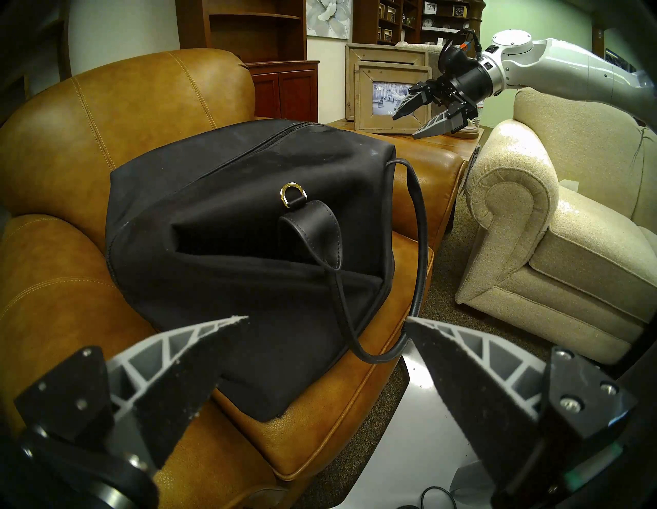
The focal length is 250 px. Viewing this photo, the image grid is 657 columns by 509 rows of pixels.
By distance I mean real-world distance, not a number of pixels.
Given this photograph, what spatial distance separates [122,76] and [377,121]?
0.808 meters

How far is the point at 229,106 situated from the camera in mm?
687

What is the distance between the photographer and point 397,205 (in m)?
0.596

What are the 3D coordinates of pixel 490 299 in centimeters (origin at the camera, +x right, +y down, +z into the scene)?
(60.7, 17.0, 87.5)

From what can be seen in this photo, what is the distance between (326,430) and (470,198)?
28.68 inches

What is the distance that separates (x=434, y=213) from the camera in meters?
0.572

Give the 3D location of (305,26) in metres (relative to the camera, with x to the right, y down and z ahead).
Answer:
(-0.168, -1.734, 1.659)

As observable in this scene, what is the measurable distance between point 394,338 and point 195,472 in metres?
0.350

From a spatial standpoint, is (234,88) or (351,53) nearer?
(234,88)

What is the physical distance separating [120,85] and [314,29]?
2.325 metres

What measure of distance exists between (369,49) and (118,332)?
3.992 feet

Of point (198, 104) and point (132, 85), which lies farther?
point (198, 104)

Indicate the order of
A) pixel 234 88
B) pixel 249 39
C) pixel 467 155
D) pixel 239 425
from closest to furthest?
1. pixel 239 425
2. pixel 234 88
3. pixel 467 155
4. pixel 249 39

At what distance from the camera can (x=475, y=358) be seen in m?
0.067

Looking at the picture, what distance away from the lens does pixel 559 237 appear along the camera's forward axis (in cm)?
62.3

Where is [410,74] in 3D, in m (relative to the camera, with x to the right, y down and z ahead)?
(0.304, -0.655, 0.833)

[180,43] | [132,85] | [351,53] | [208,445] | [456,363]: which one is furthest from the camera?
[180,43]

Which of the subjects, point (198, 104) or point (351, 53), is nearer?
point (198, 104)

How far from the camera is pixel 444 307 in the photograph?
3.278 feet

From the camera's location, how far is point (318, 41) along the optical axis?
2133 millimetres

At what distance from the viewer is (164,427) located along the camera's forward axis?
6.0 cm

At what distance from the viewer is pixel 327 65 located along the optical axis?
2.388 meters

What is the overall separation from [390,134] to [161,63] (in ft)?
2.553
